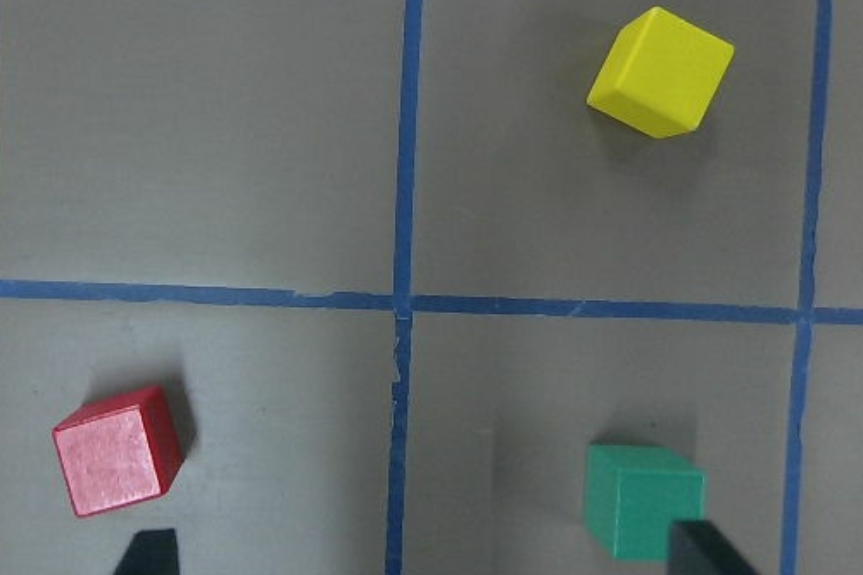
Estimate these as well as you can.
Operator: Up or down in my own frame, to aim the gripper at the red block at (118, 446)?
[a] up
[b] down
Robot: b
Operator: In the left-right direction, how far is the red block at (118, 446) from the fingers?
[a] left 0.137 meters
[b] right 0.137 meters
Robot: a
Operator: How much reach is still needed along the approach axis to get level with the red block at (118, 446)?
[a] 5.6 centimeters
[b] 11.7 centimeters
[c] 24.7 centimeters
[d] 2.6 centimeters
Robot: c
